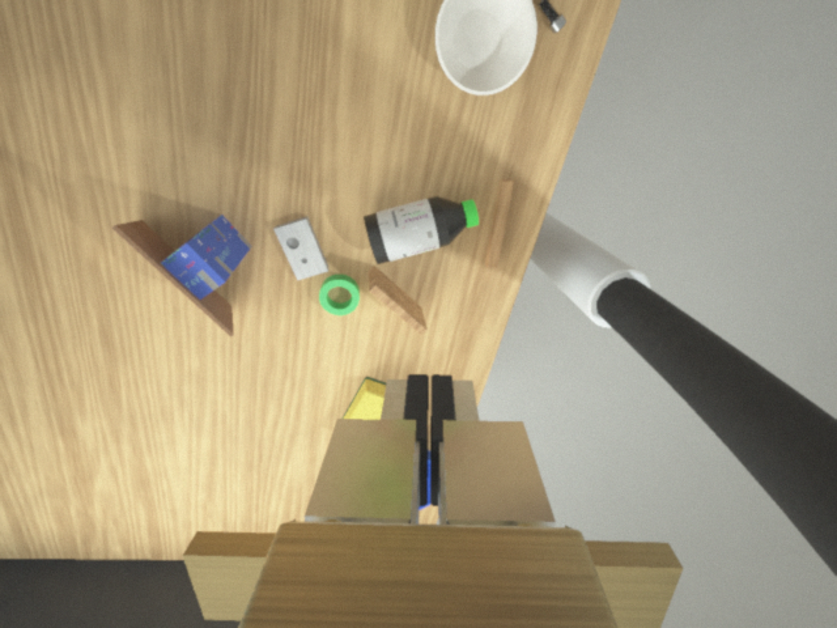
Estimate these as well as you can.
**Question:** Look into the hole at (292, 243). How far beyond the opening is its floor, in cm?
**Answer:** Around 0.8 cm.

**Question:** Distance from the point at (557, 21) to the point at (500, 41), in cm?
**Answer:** Around 5.7 cm.

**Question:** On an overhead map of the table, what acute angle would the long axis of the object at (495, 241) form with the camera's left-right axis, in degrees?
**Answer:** Around 85°.

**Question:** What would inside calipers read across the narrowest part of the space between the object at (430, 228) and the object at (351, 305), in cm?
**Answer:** Around 4.5 cm.

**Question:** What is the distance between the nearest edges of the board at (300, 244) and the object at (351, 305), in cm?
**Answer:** Around 1.1 cm.

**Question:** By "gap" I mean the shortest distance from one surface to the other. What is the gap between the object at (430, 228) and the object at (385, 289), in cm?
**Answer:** Around 1.4 cm.

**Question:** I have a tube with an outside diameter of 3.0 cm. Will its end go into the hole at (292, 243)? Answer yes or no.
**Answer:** No.

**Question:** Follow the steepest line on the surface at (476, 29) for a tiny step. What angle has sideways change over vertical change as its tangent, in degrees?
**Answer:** Around 90°.

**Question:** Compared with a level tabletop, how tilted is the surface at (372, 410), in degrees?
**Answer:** Around 0°.

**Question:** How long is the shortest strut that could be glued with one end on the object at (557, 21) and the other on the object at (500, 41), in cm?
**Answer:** Around 2.4 cm.

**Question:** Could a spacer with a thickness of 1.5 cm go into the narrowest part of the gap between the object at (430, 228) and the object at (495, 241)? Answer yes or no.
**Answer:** Yes.

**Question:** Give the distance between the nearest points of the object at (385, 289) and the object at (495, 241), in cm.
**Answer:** Around 10.2 cm.

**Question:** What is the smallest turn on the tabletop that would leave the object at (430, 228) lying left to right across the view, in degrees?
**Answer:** Around 14°.

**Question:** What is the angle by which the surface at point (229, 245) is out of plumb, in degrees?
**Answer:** Around 0°.

